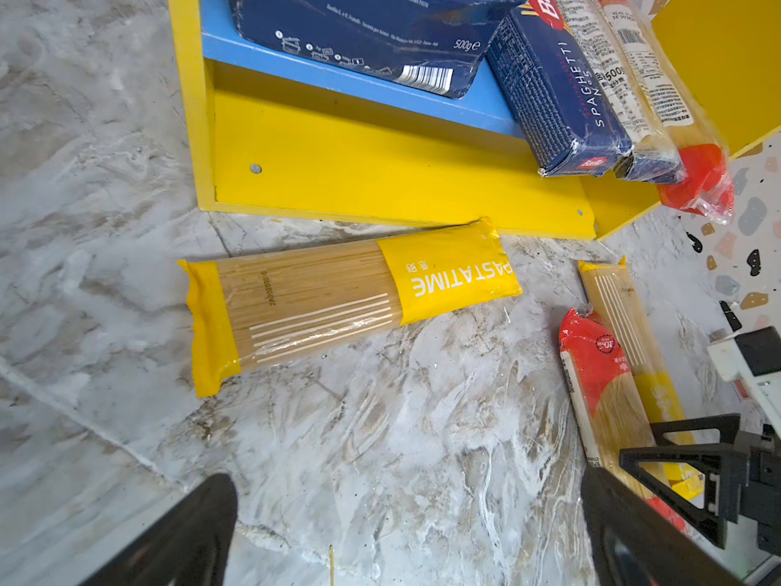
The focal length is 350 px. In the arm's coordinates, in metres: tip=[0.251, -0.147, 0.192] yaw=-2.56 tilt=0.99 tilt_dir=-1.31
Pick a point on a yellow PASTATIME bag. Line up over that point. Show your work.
Yellow PASTATIME bag: pixel (345, 301)
Going straight down, the gripper lands at: (294, 488)
Gap right in the image ≈ 0.019 m
Gap up in the image ≈ 0.123 m
Image right, in the arm's axes = (cos(yaw), sin(yaw)) = (cos(-2.56), sin(-2.56)) = (-0.836, -0.549)
Image up, in the arm's axes = (-sin(yaw), cos(yaw)) = (0.549, -0.836)
Move = gap right * image right + gap up * image up = 0.019 * (-0.836, -0.549) + 0.123 * (0.549, -0.836) = (0.052, -0.113) m
Goal = tip + move = (0.251, -0.147) + (0.052, -0.113) = (0.303, -0.260) m
Distance to move = sqrt(0.052^2 + (-0.113)^2) = 0.124 m
Lined up before moving (within 0.02 m)? 0.124 >= 0.02, so no
